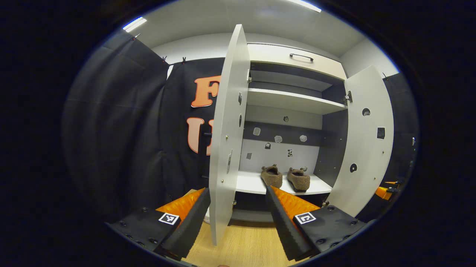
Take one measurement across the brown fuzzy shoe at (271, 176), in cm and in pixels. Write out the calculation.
Actual size ≈ 9.3 cm
Opposite edges: (262, 179), (282, 174)
Apparent size = √((282 - 262)² + (179 - 174)²) = 21 px
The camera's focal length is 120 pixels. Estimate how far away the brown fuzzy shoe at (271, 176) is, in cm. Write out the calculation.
Distance = focal length × actual size / apparent size = 120 × 9.3 / 21 = 53.1 cm
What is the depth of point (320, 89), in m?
0.54
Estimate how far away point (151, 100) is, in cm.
74.5
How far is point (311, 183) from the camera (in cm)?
51.1
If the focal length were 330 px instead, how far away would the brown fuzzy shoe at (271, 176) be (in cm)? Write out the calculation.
Distance = focal length × actual size / apparent size = 330 × 9.3 / 21 = 146.1 cm
